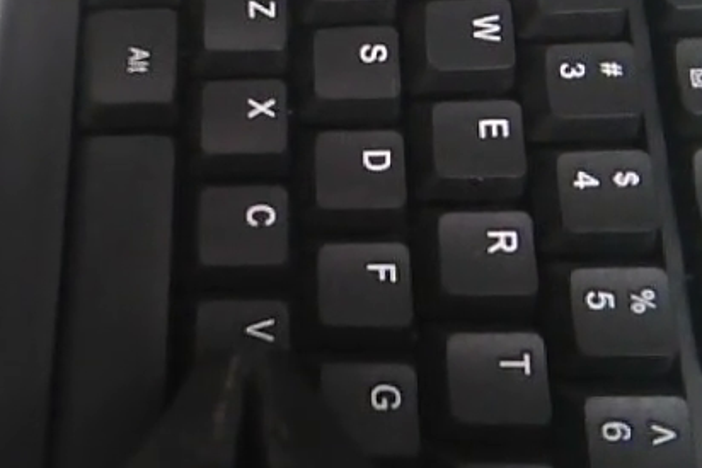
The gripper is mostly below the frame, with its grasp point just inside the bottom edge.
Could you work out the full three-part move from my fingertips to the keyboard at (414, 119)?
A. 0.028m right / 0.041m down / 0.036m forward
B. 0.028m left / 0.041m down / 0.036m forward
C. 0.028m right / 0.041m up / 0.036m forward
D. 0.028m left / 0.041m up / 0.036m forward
C
